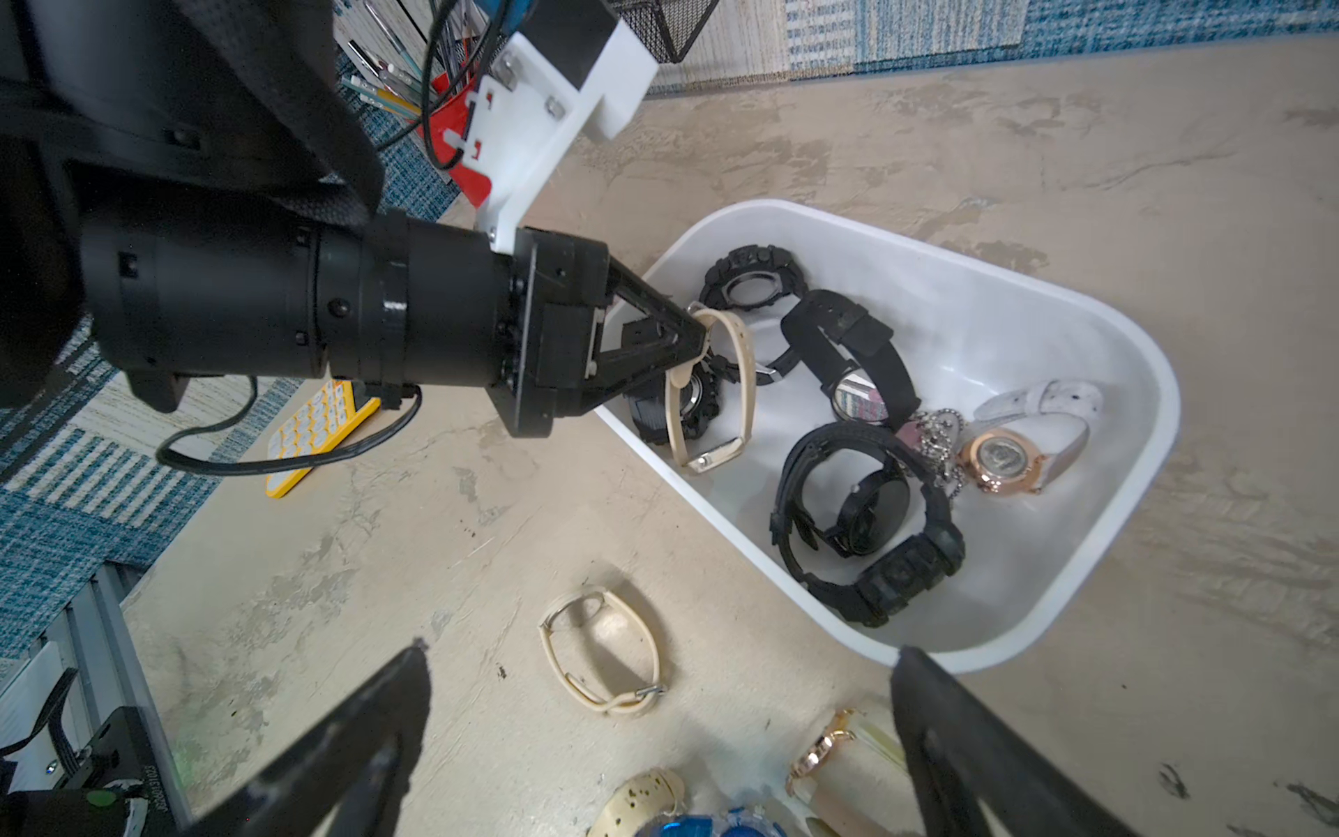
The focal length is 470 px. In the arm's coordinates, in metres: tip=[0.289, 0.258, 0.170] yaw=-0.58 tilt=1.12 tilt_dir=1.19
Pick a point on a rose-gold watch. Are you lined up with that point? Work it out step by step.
Rose-gold watch: pixel (826, 754)
Spot straight below the gripper: (790, 733)
Error right in the image ≈ 0.015 m
Error up in the image ≈ -0.008 m
Image right, in the arm's axes = (cos(yaw), sin(yaw)) = (cos(-0.58), sin(-0.58)) = (0.836, -0.548)
Image up, in the arm's axes = (-sin(yaw), cos(yaw)) = (0.548, 0.836)
Move = error right * image right + error up * image up = 0.015 * (0.836, -0.548) + (-0.008) * (0.548, 0.836) = (0.008, -0.015) m
New position = tip + move = (0.289, 0.258) + (0.008, -0.015) = (0.297, 0.243) m
Length of the move = sqrt(0.008^2 + (-0.015)^2) = 0.017 m
Lined up (within 0.02 m)? 0.017 < 0.02, so yes
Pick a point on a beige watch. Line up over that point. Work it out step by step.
Beige watch: pixel (675, 420)
Spot straight below the gripper: (790, 733)
Error right in the image ≈ -0.035 m
Error up in the image ≈ 0.135 m
Image right, in the arm's axes = (cos(yaw), sin(yaw)) = (cos(-0.58), sin(-0.58)) = (0.836, -0.548)
Image up, in the arm's axes = (-sin(yaw), cos(yaw)) = (0.548, 0.836)
Move = error right * image right + error up * image up = -0.035 * (0.836, -0.548) + 0.135 * (0.548, 0.836) = (0.045, 0.132) m
New position = tip + move = (0.289, 0.258) + (0.045, 0.132) = (0.334, 0.390) m
Length of the move = sqrt(0.045^2 + 0.132^2) = 0.139 m
Lined up before moving (within 0.02 m)? 0.139 >= 0.02, so no
